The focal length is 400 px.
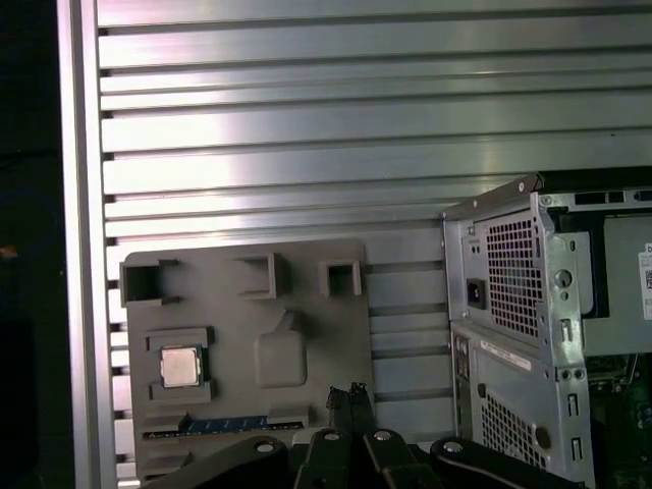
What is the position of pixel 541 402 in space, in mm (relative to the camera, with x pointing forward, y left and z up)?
(219, -118, -84)

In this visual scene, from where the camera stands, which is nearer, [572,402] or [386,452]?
[386,452]

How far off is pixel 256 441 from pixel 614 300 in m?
0.213

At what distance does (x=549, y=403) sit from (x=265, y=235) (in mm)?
259

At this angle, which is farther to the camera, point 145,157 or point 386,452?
point 145,157

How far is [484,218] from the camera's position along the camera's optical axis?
31.6 centimetres

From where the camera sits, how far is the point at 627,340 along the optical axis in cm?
22.1

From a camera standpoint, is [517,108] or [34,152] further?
[34,152]

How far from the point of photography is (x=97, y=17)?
1.253 feet

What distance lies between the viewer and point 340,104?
382 mm

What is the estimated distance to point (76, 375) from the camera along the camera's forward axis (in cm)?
36.7

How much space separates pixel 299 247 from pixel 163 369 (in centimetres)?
16.0

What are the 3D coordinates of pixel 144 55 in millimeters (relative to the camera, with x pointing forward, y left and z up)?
(379, 173, 184)

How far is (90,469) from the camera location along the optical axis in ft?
1.196

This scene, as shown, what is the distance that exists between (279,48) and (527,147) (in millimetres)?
256

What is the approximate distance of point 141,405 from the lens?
36.0cm

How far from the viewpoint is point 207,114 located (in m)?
0.379

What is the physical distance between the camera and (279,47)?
382 mm

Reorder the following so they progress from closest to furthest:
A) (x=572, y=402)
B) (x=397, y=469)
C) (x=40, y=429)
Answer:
(x=397, y=469) < (x=572, y=402) < (x=40, y=429)

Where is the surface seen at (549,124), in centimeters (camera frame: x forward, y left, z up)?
(38.7, -21.7, 12.1)

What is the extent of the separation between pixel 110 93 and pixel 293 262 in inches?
9.33

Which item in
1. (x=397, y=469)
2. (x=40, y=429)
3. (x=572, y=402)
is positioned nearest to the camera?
(x=397, y=469)

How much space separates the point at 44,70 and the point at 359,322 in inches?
54.29
